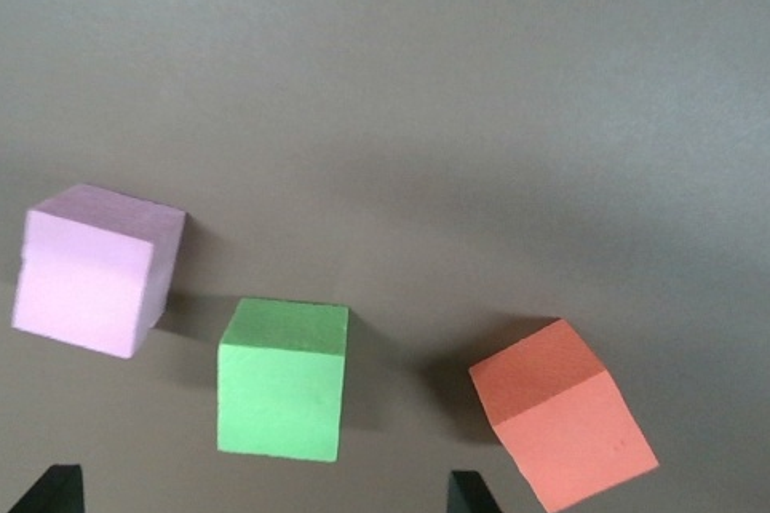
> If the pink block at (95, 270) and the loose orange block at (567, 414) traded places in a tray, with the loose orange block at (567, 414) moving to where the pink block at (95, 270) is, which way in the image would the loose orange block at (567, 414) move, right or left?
left
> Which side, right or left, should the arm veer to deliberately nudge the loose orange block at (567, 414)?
right
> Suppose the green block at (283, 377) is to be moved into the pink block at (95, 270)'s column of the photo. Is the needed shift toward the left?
yes
